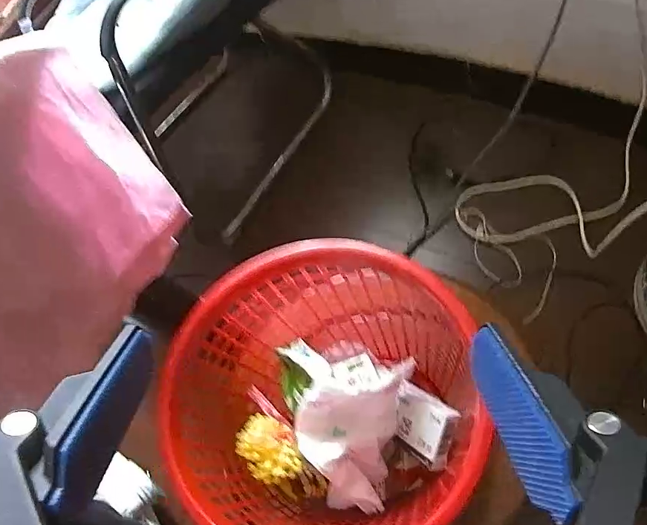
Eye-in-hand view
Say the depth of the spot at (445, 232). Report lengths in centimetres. Roughly 89.3 centimetres from the viewpoint.
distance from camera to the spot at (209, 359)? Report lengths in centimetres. Roughly 30.9 centimetres.
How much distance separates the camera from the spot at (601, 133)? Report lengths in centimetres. Roughly 86.2 centimetres.
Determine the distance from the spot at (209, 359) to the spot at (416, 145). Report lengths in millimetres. Looks like 812 millimetres.
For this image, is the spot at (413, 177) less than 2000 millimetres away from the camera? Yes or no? yes
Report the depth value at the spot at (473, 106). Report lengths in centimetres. Looks like 99.2 centimetres.
